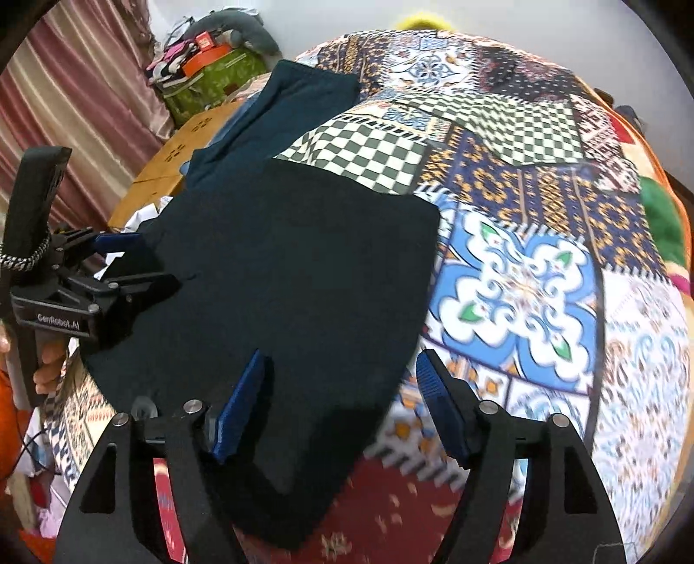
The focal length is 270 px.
In the comparison between point (515, 106) and point (571, 301), the closer to the camera is point (571, 301).
From point (260, 309) to point (571, 301) it is twenty-one centimetres.
The 3D distance between point (537, 397) and point (335, 280) comes to fourteen centimetres.
